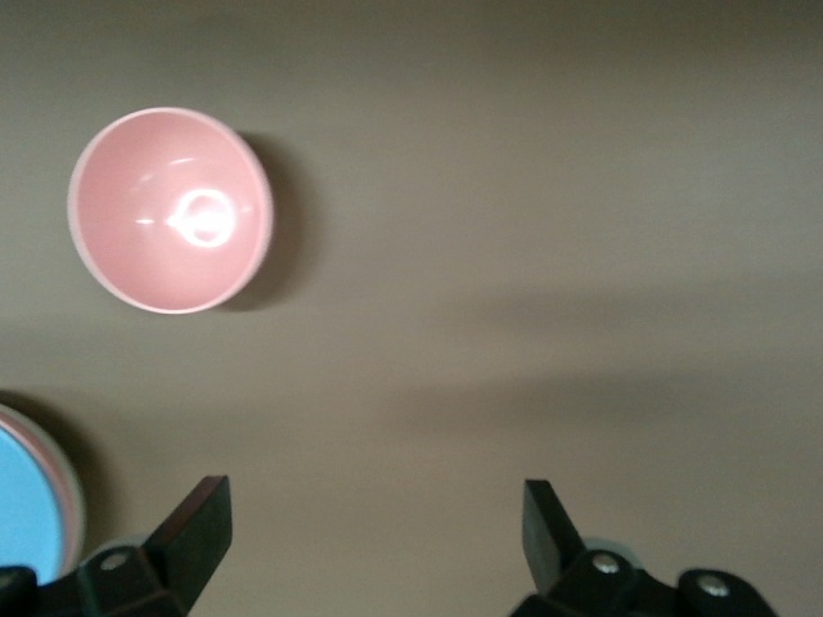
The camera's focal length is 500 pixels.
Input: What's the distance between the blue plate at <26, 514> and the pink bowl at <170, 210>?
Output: About 276 mm.
